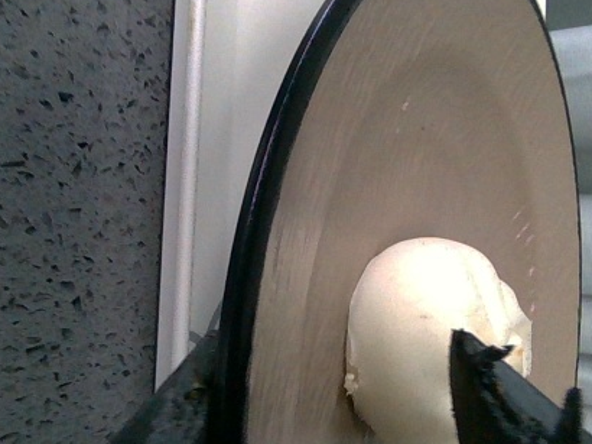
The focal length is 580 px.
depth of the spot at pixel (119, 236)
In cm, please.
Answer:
about 12.3 cm
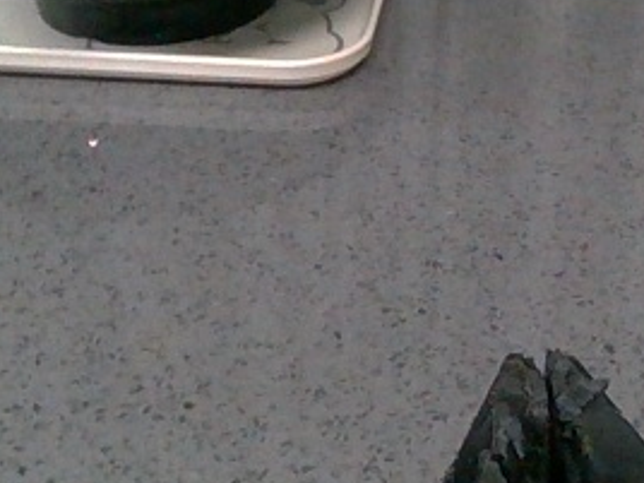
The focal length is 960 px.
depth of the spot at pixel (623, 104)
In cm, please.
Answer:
about 37.6 cm
